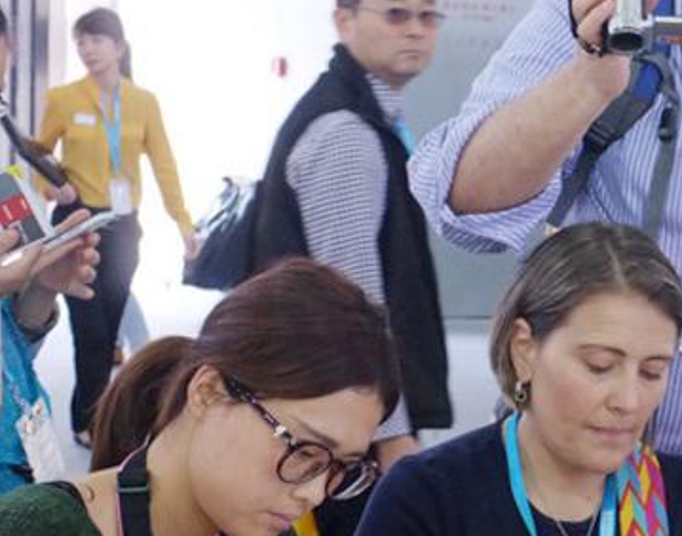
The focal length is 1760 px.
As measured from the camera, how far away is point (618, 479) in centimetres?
207

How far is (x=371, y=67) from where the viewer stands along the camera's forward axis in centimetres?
351

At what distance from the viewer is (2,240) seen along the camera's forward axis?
219 centimetres

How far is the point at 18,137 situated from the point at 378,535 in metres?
0.89

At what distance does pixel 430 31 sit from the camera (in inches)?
141

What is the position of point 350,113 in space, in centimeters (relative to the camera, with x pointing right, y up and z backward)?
(2, 29, -332)

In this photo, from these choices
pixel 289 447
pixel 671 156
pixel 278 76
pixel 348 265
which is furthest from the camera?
pixel 278 76

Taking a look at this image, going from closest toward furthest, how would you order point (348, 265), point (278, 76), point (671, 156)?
point (671, 156) < point (348, 265) < point (278, 76)

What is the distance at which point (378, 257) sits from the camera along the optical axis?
10.9 feet

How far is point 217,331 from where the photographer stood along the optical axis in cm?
182

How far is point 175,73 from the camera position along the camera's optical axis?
10361 mm

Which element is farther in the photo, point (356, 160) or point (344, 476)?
point (356, 160)

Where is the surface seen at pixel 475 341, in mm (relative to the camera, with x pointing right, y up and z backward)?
(672, -364, -8766)

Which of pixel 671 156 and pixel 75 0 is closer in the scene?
pixel 671 156

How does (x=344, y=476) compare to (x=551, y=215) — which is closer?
(x=344, y=476)

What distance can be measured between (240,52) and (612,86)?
307 inches

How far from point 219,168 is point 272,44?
3.05ft

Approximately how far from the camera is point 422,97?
8576 mm

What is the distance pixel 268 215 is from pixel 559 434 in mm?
1402

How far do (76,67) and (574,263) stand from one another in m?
9.20

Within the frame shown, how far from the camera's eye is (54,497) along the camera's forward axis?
1.80m

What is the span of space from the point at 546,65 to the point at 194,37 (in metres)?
8.10

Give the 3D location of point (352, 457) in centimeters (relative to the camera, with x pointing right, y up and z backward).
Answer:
(1, -19, -180)
